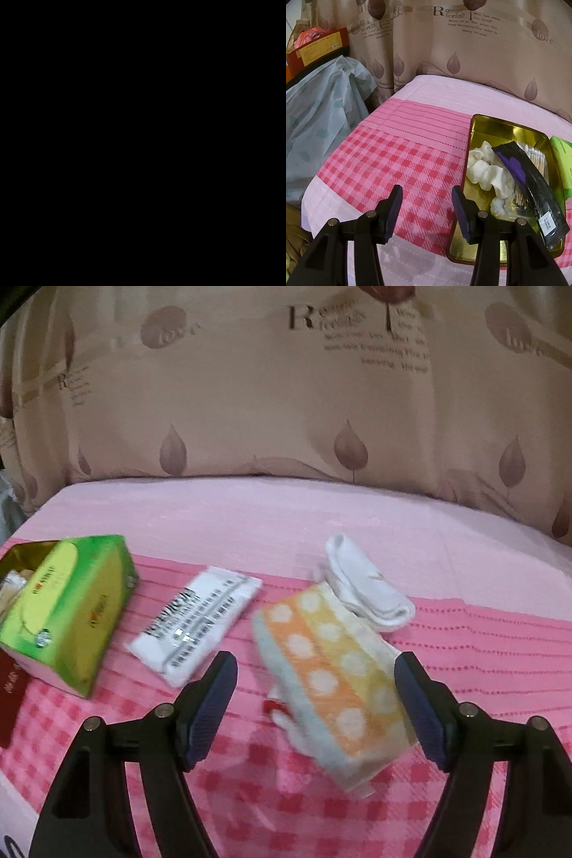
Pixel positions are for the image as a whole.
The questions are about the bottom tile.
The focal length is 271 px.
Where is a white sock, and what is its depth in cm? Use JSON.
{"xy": [370, 585], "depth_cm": 18.3}
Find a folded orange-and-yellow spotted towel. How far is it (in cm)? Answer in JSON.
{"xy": [339, 682], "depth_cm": 13.4}
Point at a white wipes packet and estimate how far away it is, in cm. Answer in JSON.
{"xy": [198, 620], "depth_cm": 19.4}
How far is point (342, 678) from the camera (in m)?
0.14
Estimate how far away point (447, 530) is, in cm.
33.0
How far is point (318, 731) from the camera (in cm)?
12.1
